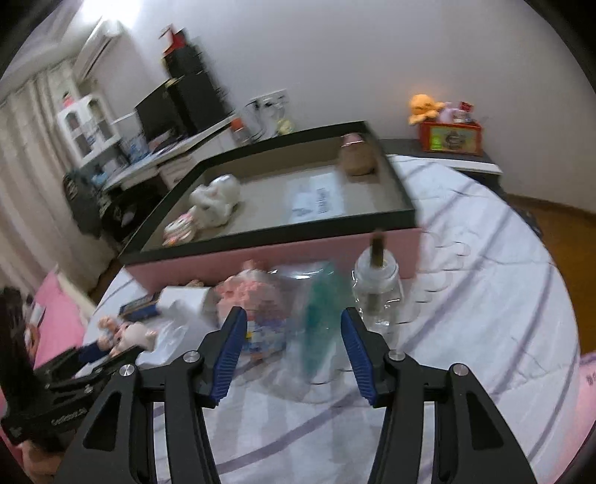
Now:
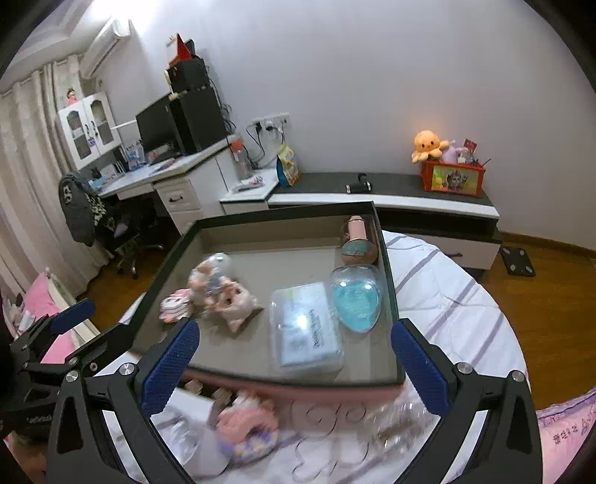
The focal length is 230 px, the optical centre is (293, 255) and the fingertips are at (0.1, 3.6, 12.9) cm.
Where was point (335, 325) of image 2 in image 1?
[340, 198]
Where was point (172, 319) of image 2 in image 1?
[175, 241]
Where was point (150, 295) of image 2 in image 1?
[154, 220]
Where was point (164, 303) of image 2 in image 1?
[167, 228]
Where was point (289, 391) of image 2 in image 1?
[297, 245]
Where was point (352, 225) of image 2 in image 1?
[347, 138]
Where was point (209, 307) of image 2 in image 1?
[212, 225]
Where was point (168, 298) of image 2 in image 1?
[172, 223]
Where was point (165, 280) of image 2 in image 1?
[170, 209]
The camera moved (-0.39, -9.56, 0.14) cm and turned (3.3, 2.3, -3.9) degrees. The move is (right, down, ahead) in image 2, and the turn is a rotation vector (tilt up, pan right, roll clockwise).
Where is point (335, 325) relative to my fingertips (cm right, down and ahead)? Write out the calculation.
In image 1: (340, 198)
Lens distortion: small
With the camera's turn undone = (340, 198) rotated by (-3.3, -2.3, 3.9) degrees = (333, 215)
Disparity in y = 215 - 325 = -110 px
Pixels from centre = 215 - 255 = -40 px
Depth = (focal length × move down - pixels from centre × move ahead) / disparity = (230 × (-9.56) - (-40) × 0.14) / (-110) = (-2198.8 - (-5.6)) / (-110) = -2193.2 / (-110) = 19.9 cm
Right of the camera ≈ 3.8 cm
Down from the camera ≈ 6.4 cm
Offset = (right, down, depth) - fingertips = (3.8, 6.4, 19.9) - (0.1, 3.6, 12.9) = (3.7, 2.8, 7.0) cm
Between the fingers? no
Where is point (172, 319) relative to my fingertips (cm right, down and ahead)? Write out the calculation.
In image 1: (175, 241)
Lens distortion: too large to triangulate
Depth ≈ 24.7 cm
Right of the camera ≈ -14.8 cm
Down from the camera ≈ 7.8 cm
Offset = (right, down, depth) - fingertips = (-14.8, 7.8, 24.7) - (0.1, 3.6, 12.9) = (-14.9, 4.2, 11.8) cm
Between the fingers? no
